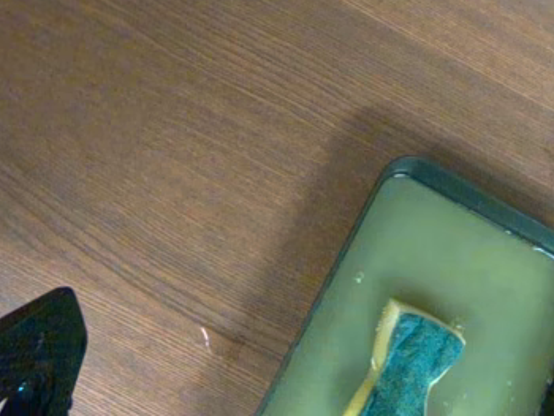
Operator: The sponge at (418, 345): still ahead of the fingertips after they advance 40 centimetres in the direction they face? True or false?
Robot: False
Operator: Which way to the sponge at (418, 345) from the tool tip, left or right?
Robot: Right
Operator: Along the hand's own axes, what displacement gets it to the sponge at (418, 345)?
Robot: 5.2 centimetres to the right / 20.2 centimetres down / 17.0 centimetres forward
